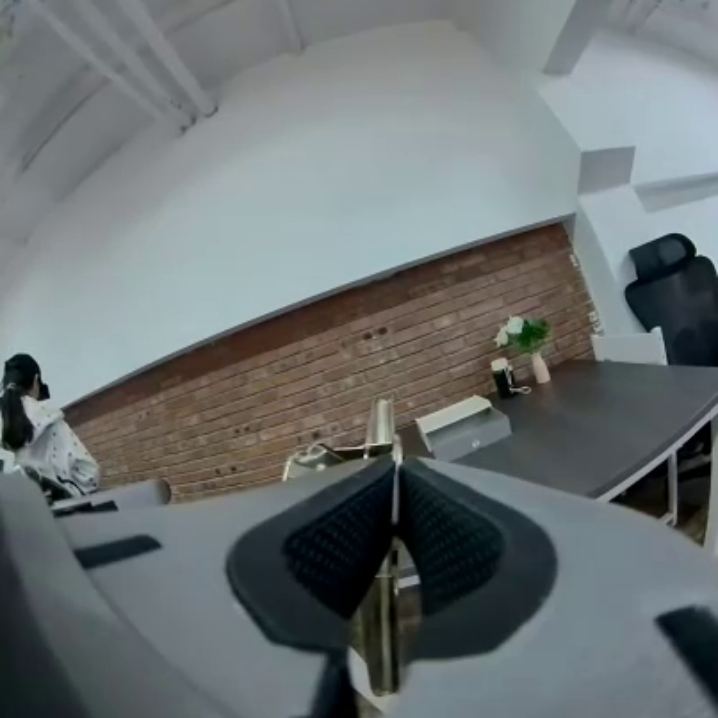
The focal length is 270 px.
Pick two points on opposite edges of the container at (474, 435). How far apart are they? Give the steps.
Actual size: about 25.9 cm
Opposite edges: (423, 445), (500, 412)
Size in pixels = sqrt((500 - 423)^2 + (445 - 412)^2) = 84 px
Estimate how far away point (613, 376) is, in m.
0.78
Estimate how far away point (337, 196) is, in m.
1.12
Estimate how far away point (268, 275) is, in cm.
108.7
